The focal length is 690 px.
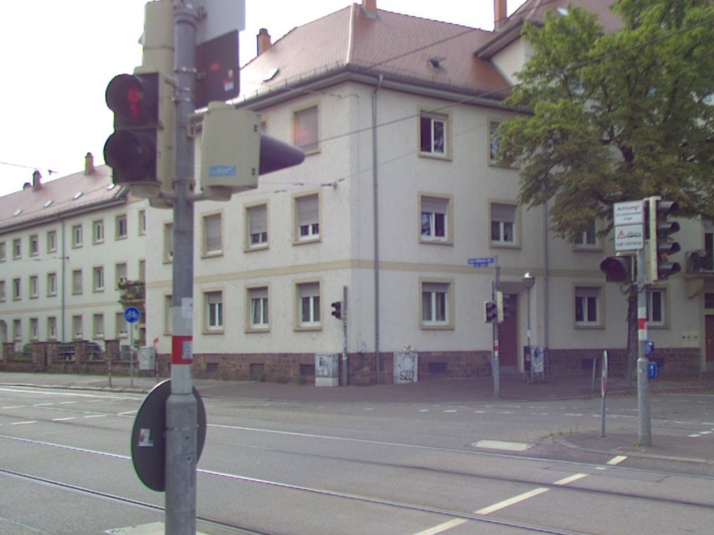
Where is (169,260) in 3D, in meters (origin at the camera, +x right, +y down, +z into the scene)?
(-8.01, -0.27, 30.32)

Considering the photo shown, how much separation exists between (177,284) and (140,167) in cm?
2682

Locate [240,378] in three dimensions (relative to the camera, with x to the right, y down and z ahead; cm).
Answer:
(-442, 411, 2638)

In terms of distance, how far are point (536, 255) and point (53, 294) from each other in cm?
3676

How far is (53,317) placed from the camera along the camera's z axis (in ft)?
162

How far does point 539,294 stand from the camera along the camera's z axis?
26372mm

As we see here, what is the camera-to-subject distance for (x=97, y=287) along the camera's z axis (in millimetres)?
46229

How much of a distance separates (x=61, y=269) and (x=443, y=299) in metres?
33.3

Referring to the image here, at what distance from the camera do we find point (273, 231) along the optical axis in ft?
84.4

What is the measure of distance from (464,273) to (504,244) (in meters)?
2.12

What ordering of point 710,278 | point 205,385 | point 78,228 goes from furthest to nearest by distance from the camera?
point 78,228 > point 710,278 > point 205,385

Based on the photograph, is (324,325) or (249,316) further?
(249,316)

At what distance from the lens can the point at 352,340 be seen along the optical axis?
2291cm

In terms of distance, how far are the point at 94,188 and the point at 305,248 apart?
104 feet

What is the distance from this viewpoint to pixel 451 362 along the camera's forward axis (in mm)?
24639

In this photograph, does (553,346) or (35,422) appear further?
(553,346)

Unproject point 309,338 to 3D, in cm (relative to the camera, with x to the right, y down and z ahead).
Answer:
(-164, 242, 2417)

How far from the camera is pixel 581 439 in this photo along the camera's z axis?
9.57 metres

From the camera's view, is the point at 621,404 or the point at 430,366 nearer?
the point at 621,404

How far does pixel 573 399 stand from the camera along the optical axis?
64.0 ft

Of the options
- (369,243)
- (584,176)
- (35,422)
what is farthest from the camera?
(369,243)

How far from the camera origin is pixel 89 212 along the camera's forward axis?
46412 millimetres

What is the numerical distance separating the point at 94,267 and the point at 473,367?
29986 millimetres
